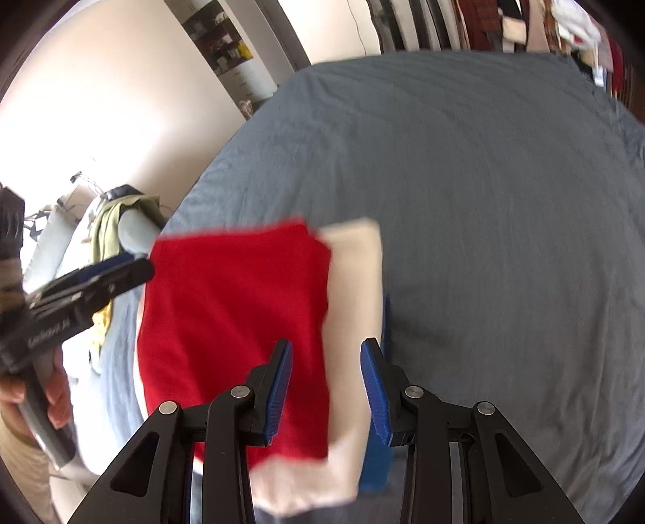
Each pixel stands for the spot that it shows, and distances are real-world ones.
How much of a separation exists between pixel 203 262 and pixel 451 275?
10.56 inches

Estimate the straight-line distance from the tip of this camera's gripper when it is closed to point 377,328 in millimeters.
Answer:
53

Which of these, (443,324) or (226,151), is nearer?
(443,324)

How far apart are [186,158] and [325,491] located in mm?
2214

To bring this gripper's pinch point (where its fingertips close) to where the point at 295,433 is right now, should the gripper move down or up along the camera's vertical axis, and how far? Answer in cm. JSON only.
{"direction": "down", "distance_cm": 6.7}

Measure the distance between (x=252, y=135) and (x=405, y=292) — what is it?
716 millimetres

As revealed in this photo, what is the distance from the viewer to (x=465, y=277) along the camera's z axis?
27.1cm

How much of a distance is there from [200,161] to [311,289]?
2.189 m

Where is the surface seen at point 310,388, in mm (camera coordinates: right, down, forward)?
(-10, 72, 150)

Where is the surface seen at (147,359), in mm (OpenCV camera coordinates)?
(-138, 64, 150)

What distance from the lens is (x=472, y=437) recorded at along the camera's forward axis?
61mm

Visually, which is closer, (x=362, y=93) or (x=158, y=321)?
(x=158, y=321)

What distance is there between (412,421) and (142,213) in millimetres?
1126

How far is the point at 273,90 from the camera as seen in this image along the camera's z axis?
2478 millimetres

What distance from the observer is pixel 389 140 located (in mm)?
438

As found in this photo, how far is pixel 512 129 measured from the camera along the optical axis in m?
0.347

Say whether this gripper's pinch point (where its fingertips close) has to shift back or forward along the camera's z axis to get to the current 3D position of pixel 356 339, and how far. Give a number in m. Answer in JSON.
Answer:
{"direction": "forward", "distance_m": 0.039}

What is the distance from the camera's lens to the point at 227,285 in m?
0.169

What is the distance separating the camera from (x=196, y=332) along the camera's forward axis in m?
0.159

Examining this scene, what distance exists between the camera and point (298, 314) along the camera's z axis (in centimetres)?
16.2

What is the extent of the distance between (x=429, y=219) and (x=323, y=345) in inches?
9.84

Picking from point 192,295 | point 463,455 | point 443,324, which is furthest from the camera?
point 443,324

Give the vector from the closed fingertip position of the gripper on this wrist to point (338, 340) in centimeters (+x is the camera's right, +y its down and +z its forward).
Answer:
(0.8, 0.7, 3.9)

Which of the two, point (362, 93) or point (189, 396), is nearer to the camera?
point (189, 396)

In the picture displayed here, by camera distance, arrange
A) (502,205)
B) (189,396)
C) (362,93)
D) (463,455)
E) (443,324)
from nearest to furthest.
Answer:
(463,455) → (189,396) → (443,324) → (502,205) → (362,93)

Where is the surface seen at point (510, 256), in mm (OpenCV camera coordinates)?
(239, -27, 258)

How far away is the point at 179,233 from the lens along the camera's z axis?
1.838 feet
